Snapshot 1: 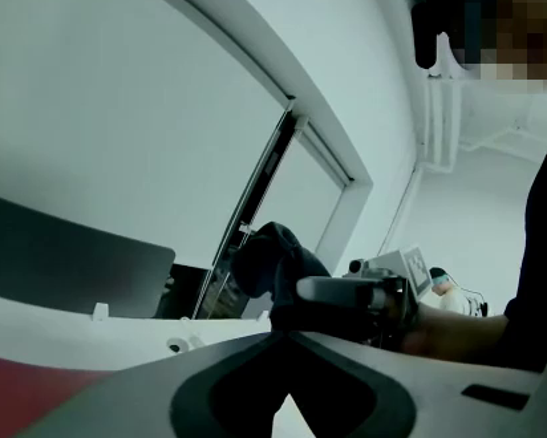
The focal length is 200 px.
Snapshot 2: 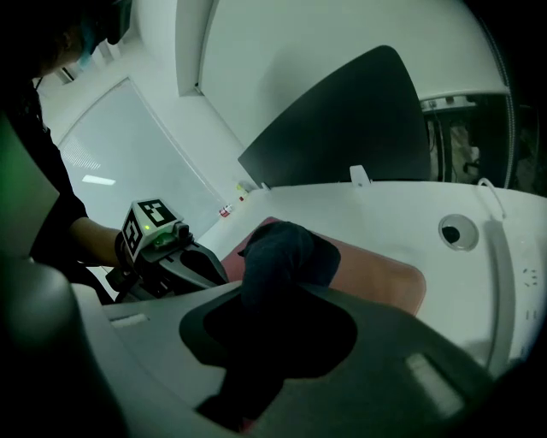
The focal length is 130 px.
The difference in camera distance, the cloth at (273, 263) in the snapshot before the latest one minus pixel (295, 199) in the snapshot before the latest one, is -0.972 metres.
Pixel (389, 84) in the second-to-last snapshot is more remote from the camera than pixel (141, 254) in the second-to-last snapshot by 0.733 metres.
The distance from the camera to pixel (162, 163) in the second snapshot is 0.733 metres.
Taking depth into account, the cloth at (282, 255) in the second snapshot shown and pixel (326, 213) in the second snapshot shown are 0.235 metres apart.
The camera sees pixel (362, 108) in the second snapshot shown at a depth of 0.158 metres.
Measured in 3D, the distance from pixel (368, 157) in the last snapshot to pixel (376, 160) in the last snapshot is 0.019 metres.
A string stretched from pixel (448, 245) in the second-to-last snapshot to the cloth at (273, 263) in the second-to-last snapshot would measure 2.696 metres.
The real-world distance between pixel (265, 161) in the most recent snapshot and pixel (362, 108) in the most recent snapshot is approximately 0.424 metres.
